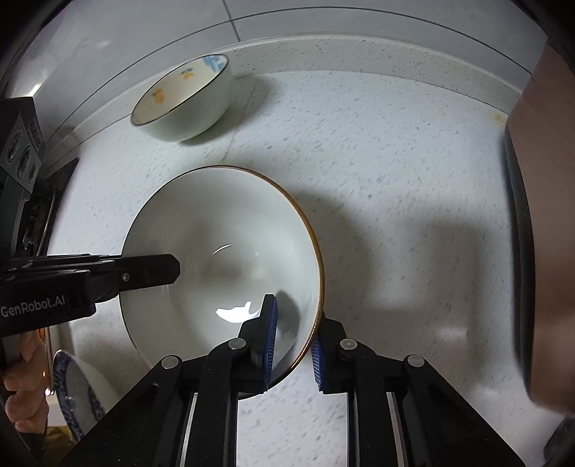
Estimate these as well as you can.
The real-world distance between the surface at (171, 284) and the surface at (331, 105) is approximately 8.7 inches.
Checking the surface at (204, 287) against the surface at (354, 380), the farther from the camera turns out to be the surface at (204, 287).
In this photo, of the surface at (294, 357) and the surface at (171, 284), the one closer to the camera is the surface at (294, 357).
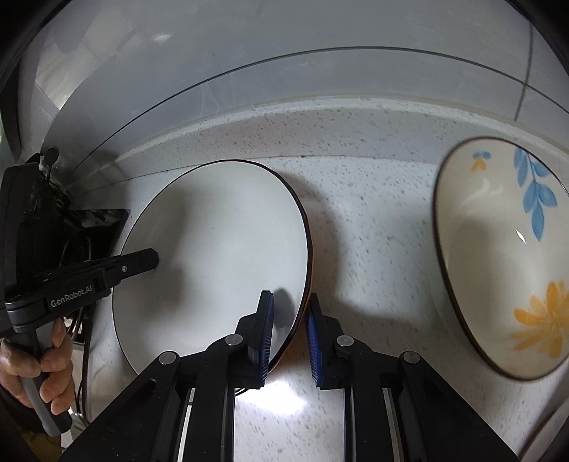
The real-world distance between the surface at (344, 319) and the surface at (223, 354) is approximately 2.7 inches.
Checking the surface at (440, 147) against the surface at (232, 103), the farther from the camera turns out to be the surface at (232, 103).
In this photo, of the surface at (393, 154) and the surface at (223, 354), the one closer to the camera is the surface at (223, 354).
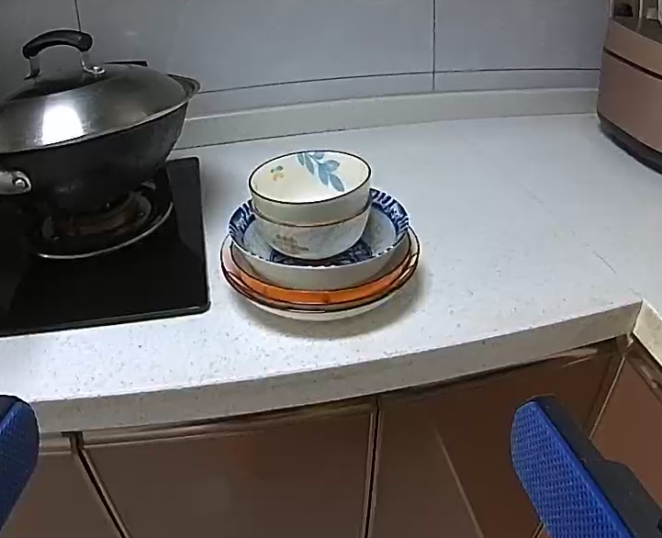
The real-world distance between the surface at (60, 175) and the surface at (635, 347) is approximately 28.3 inches.
In this photo, of the surface at (454, 14) and the surface at (622, 304), the one closer to the camera is the surface at (622, 304).
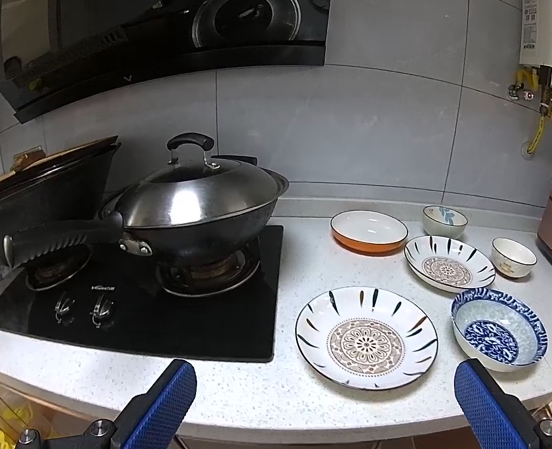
The real-world distance between the surface at (332, 111) and the surface at (366, 372) is approximately 22.3 inches.
In this photo, of the surface at (332, 111) and the surface at (366, 372), the one closer to the camera is the surface at (366, 372).
